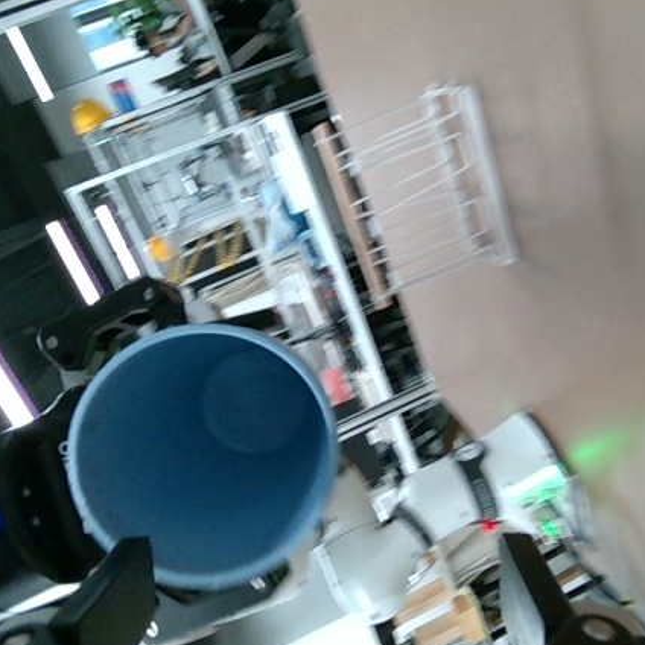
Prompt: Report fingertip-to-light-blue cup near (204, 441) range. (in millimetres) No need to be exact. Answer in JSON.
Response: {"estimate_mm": 67}

